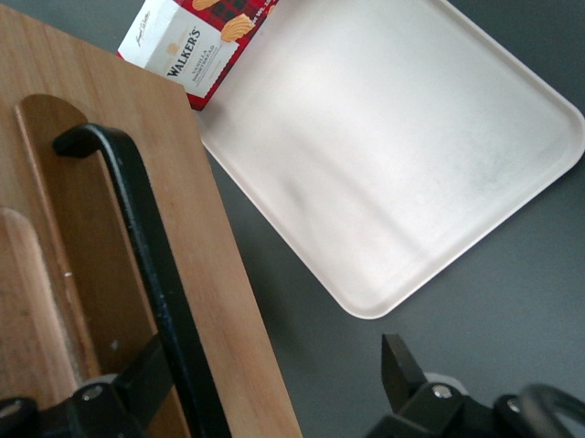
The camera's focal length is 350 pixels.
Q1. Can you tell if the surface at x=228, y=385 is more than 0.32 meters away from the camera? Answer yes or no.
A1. no

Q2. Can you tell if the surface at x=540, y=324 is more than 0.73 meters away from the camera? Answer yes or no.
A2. no

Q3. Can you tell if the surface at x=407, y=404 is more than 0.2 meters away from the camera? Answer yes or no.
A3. no

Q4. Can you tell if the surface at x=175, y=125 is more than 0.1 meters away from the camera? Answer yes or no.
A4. yes

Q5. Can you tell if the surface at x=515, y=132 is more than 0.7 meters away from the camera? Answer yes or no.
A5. no

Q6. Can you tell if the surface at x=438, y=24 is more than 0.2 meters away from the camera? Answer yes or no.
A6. yes

